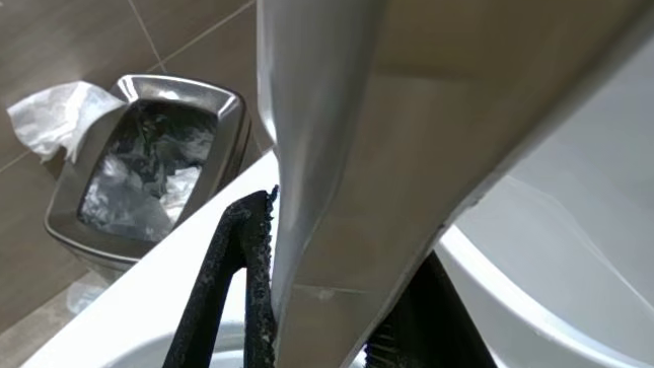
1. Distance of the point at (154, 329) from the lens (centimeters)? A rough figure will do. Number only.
45
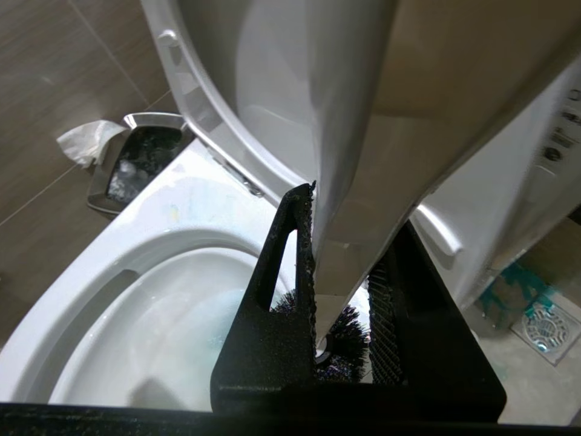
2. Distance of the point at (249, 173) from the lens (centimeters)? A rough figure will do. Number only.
46
